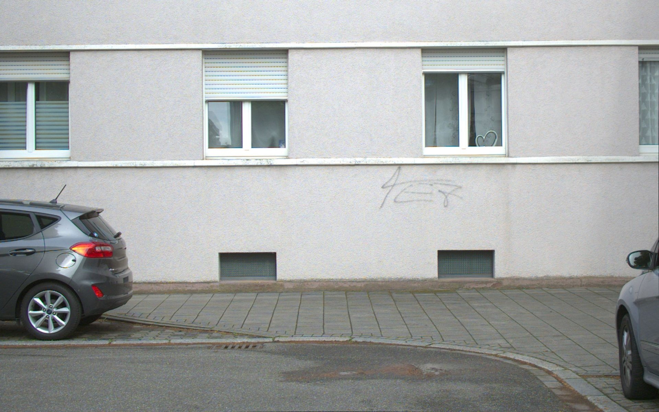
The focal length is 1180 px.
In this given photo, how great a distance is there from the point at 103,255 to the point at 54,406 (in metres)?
4.37

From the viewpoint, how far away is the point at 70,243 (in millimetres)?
12308

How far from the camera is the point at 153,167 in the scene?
16.2 m

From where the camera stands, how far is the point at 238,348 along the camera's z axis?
1193 cm

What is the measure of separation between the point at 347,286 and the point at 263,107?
2797 mm

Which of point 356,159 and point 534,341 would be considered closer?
point 534,341

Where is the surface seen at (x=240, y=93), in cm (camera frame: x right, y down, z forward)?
(-121, -150, 1638)

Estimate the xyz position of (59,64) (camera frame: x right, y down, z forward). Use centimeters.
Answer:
(-373, -190, 1639)

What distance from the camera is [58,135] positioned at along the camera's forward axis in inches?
656

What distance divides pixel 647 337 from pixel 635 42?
908 centimetres

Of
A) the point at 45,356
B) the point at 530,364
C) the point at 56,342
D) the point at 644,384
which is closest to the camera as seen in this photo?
the point at 644,384

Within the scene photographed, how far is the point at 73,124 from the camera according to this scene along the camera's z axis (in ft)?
54.2

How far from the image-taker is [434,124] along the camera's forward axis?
1656 cm

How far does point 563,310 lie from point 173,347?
4853 mm

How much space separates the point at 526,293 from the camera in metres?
15.9

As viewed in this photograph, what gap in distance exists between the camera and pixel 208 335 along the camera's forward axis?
1266 cm

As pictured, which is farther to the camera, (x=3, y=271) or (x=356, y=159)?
(x=356, y=159)

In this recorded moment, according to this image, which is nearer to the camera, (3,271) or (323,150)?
(3,271)

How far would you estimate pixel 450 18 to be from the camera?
1621cm

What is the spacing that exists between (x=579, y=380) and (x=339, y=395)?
213cm

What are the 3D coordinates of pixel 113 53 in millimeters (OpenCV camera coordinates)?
(-2958, -2029, 16234)

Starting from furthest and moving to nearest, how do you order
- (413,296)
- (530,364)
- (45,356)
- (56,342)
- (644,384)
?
(413,296)
(56,342)
(45,356)
(530,364)
(644,384)

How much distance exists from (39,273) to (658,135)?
29.3ft
